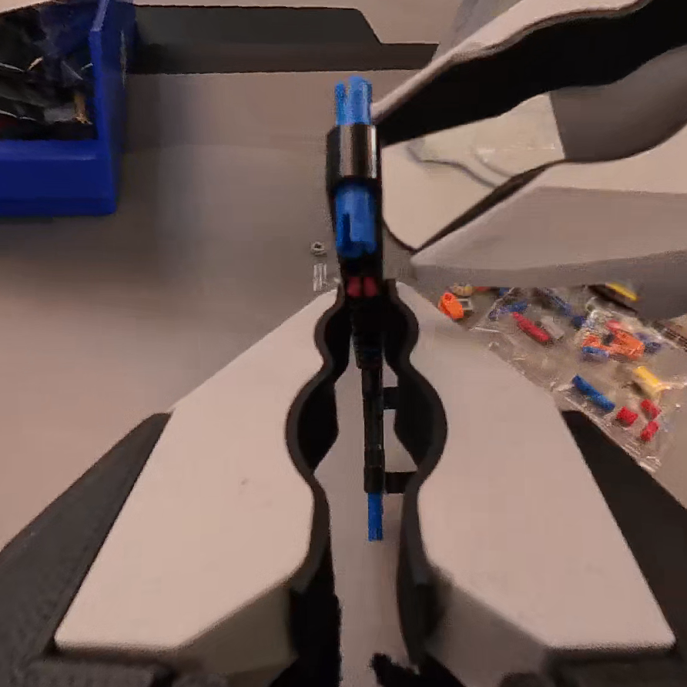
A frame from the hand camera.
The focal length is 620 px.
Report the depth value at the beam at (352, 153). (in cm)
7.9
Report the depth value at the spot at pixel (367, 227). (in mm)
85
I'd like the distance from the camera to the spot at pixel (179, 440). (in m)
0.090
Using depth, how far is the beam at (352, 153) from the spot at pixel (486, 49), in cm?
5.1
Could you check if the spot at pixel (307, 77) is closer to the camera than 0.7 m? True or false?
True.
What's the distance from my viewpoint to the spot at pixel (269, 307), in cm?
32.6
